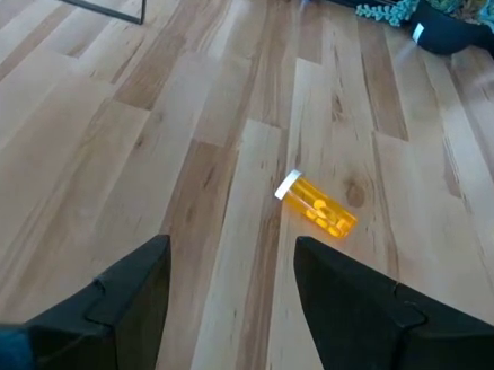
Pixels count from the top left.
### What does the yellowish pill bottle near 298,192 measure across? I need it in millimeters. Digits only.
23

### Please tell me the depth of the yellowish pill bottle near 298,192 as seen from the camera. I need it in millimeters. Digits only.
295

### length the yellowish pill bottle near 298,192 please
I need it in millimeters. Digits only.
64

